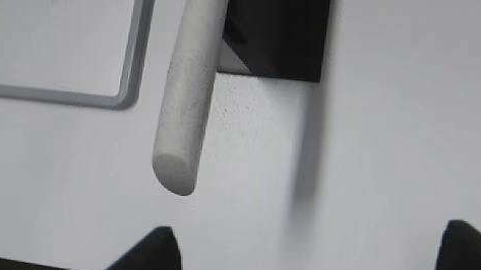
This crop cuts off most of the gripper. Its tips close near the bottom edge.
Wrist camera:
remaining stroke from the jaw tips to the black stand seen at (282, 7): 251mm
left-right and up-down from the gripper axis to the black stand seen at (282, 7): left 14mm / up 27mm
